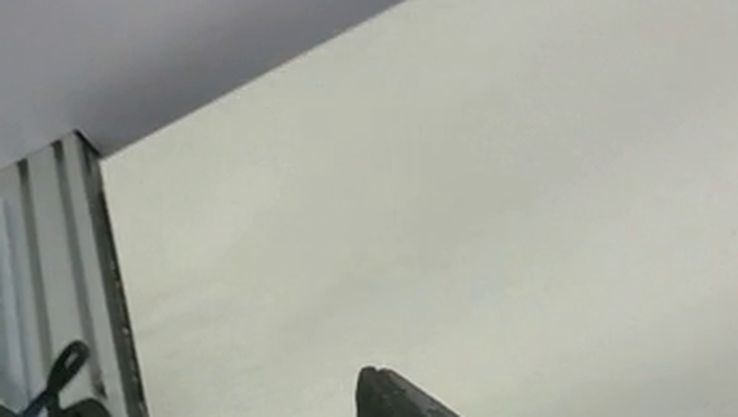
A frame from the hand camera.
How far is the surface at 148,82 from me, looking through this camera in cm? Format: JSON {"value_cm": 62.4}
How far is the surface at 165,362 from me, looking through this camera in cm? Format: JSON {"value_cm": 49.8}
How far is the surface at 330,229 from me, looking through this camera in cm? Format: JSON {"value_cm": 51.2}
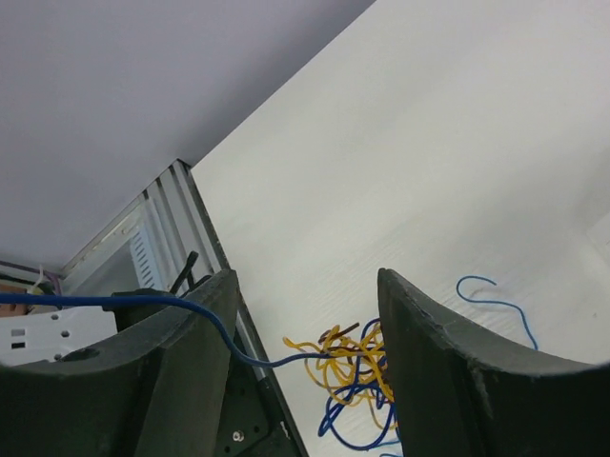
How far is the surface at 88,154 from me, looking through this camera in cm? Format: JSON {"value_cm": 56.4}
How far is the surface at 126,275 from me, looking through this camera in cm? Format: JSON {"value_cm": 59.8}
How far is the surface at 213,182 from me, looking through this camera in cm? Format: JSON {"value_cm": 56.9}
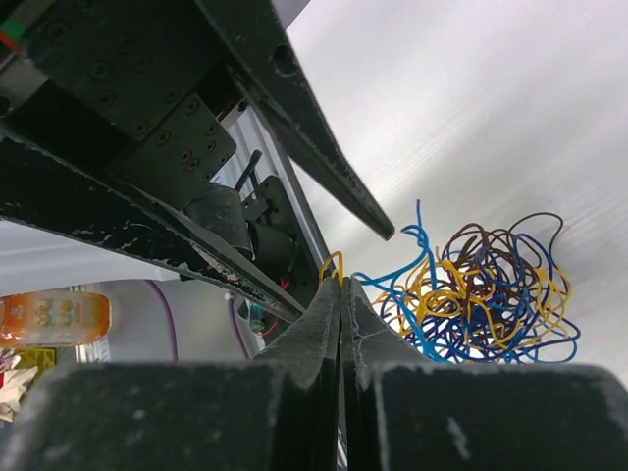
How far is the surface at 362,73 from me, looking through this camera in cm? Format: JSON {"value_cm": 46.8}
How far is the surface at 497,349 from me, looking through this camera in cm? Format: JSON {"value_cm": 29.8}
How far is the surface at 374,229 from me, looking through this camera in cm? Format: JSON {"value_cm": 16.6}
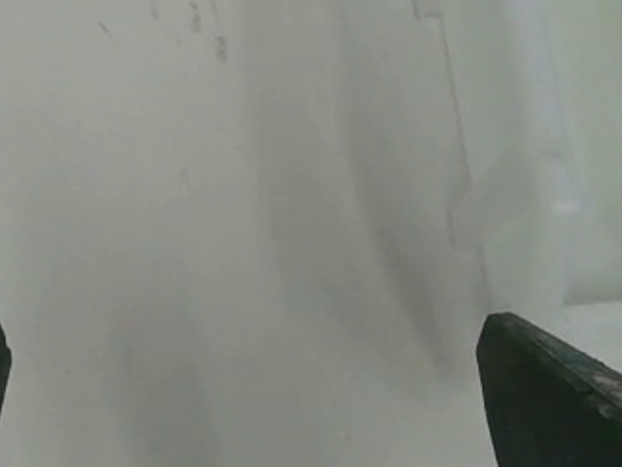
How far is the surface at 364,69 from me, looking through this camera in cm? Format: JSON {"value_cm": 30.5}
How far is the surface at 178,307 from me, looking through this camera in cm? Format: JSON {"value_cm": 27.1}
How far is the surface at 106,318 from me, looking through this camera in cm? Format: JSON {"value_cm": 26.7}
